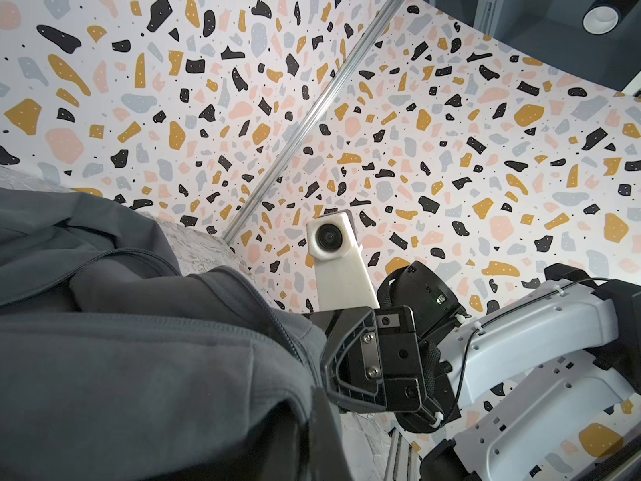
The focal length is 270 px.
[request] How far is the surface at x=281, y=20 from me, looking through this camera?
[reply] 653 mm
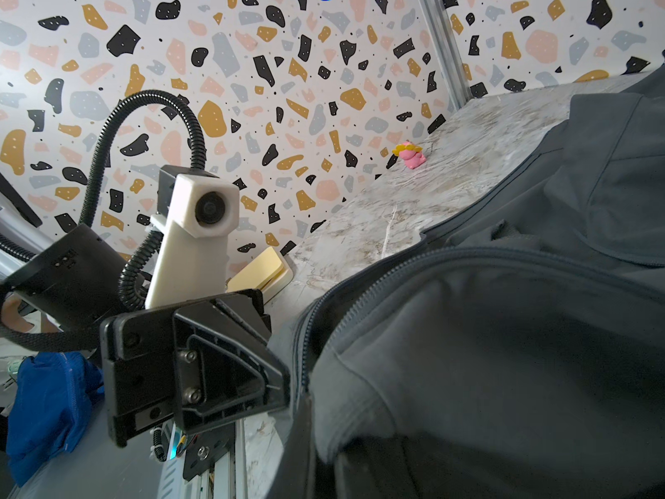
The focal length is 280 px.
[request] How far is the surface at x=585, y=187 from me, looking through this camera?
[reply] 253 mm
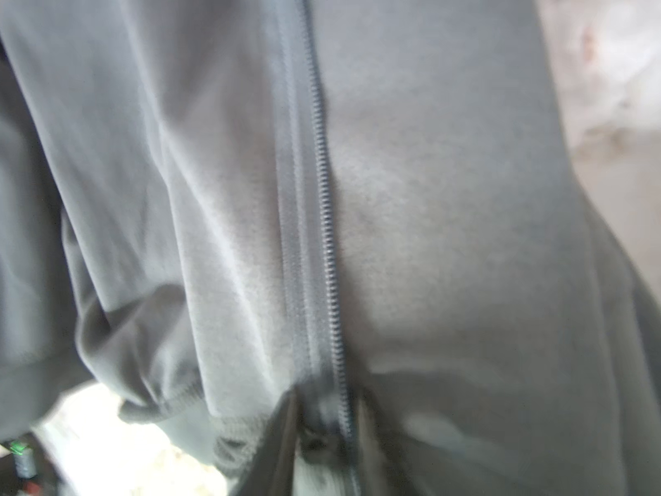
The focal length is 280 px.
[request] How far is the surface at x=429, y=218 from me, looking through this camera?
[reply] 83 mm
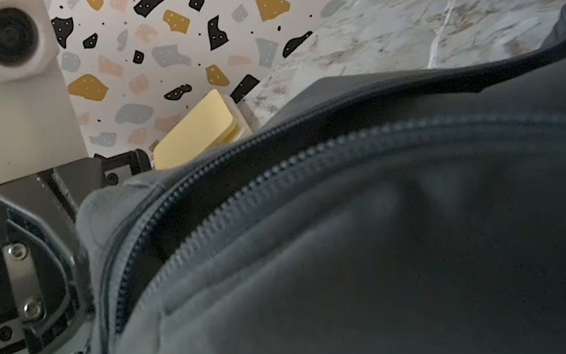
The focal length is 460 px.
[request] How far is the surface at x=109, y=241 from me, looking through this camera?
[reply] 109 mm
